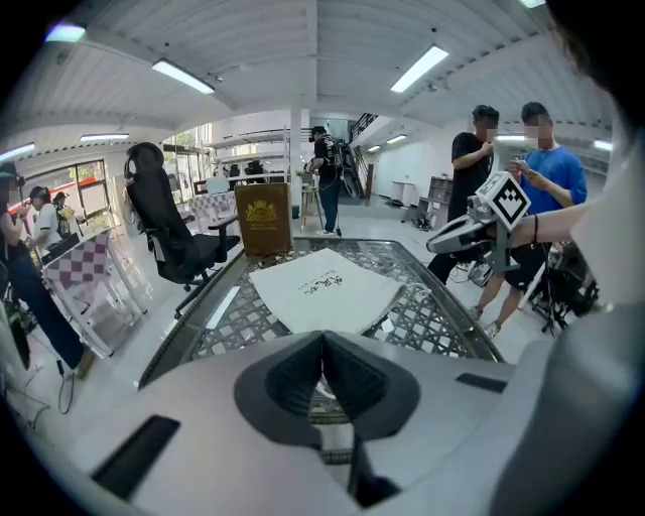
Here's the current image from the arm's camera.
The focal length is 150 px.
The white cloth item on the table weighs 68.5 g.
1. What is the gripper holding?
The gripper doesn't appear to be holding anything.
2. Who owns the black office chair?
Can't tell from the photo.
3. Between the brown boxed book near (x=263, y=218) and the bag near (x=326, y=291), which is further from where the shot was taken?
brown boxed book
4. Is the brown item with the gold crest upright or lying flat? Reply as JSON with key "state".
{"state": "upright"}
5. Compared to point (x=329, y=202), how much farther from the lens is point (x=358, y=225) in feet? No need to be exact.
3
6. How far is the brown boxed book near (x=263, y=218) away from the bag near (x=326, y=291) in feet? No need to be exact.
1
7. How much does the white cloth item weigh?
68.5 g
